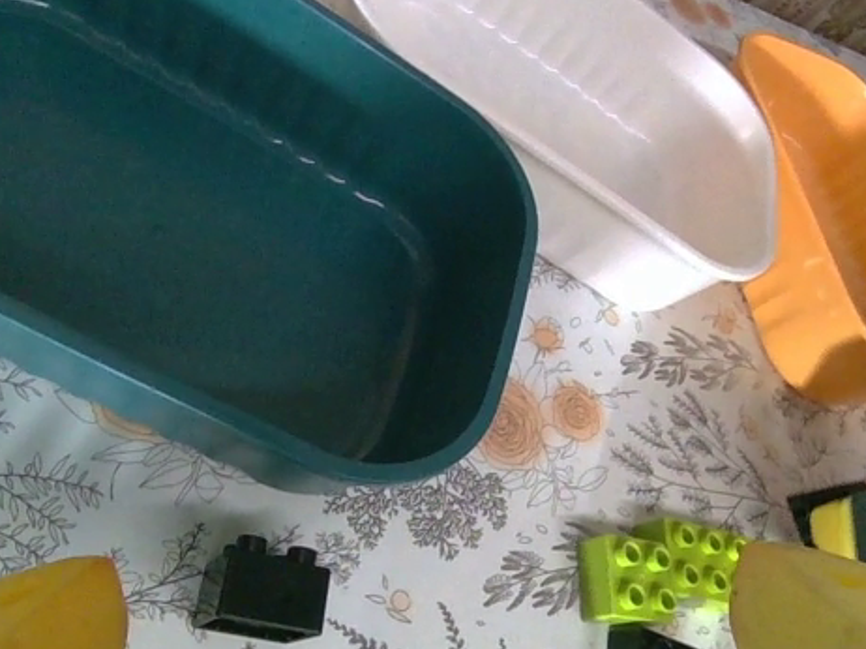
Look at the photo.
To grasp the lime-green lego located at (625, 573), the gripper must open about 3.8 cm.
The depth of the teal tray is 27.5 cm.
Looking through the camera, the lime-green lego located at (625, 573) is about 28.6 cm away.
